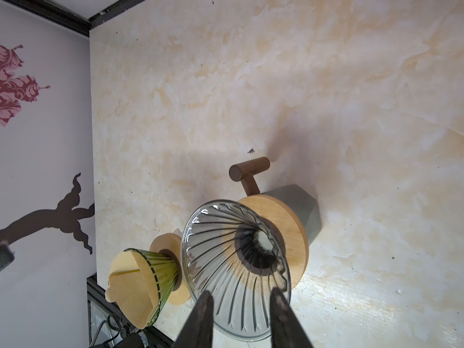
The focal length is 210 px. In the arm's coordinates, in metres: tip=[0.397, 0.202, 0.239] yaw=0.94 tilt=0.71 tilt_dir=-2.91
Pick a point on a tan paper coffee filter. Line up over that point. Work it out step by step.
Tan paper coffee filter: pixel (130, 285)
Spot straight below the gripper: (329, 215)
Gap right in the picture ≈ -0.238 m
Gap up in the picture ≈ -0.096 m
Picture right, in the arm's axes = (cos(yaw), sin(yaw)) = (cos(0.94), sin(0.94)) = (0.590, 0.808)
Picture up, in the arm's axes = (-sin(yaw), cos(yaw)) = (-0.808, 0.590)
Move = gap right × picture right + gap up × picture up = -0.238 × (0.590, 0.808) + (-0.096) × (-0.808, 0.590) = (-0.063, -0.249) m
Target = tip + move = (0.397, 0.202) + (-0.063, -0.249) = (0.334, -0.047) m
Length of the move = √((-0.063)² + (-0.249)²) = 0.257 m
Lined up already (within 0.02 m)? 0.257 ≥ 0.02, so no
